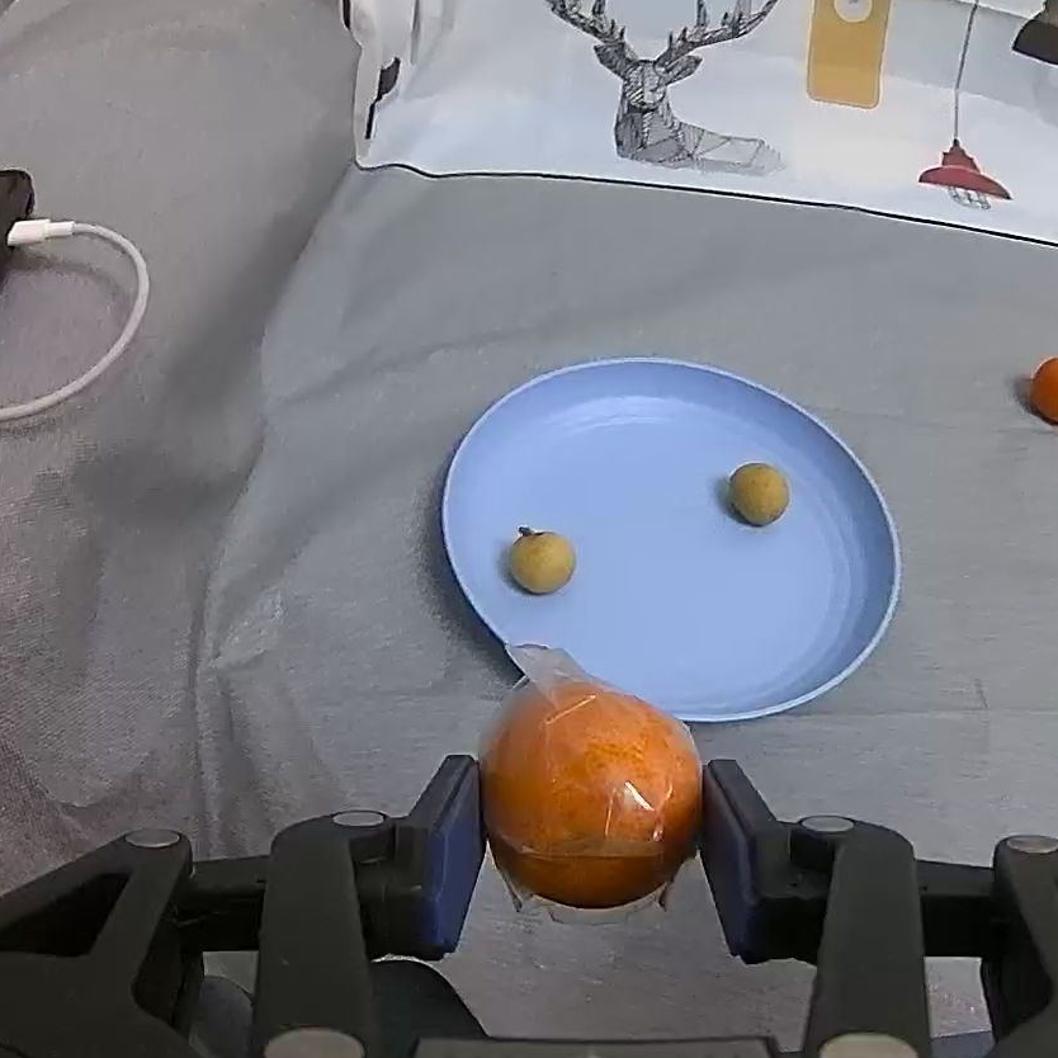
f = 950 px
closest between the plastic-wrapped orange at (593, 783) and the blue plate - the plastic-wrapped orange
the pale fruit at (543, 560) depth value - 38.3 cm
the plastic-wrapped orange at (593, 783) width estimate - 3.4 cm
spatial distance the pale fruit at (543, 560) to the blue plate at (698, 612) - 6.9 cm
